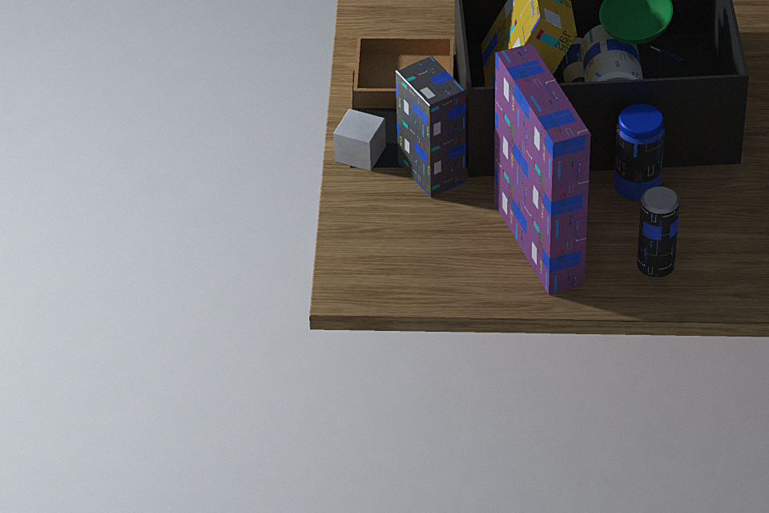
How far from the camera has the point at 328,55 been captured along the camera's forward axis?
5.214 meters

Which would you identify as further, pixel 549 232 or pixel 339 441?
pixel 339 441

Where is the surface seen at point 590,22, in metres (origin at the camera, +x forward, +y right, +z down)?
(4.111, 0.316, -0.359)

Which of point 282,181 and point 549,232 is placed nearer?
point 549,232

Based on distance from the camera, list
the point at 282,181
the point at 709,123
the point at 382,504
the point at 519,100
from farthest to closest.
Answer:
the point at 282,181 > the point at 382,504 > the point at 709,123 > the point at 519,100

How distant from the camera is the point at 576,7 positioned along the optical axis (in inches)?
161.01

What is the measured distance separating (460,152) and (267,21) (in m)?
1.499

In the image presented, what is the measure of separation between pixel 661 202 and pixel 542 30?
1.064 ft

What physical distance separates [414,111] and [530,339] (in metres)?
0.938

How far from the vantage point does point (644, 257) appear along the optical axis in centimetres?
374.5

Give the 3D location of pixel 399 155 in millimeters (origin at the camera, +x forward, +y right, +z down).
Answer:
(3932, 22, -149)

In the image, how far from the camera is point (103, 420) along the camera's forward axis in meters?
4.554

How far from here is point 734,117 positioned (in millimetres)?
3865

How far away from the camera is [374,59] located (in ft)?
13.485

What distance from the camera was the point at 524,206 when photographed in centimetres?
374.6

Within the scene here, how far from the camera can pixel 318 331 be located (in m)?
4.690

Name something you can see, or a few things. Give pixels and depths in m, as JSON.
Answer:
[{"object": "block", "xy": [360, 139], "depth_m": 3.901}, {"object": "plug", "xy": [668, 54], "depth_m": 4.094}]

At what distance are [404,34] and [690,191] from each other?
0.550 metres
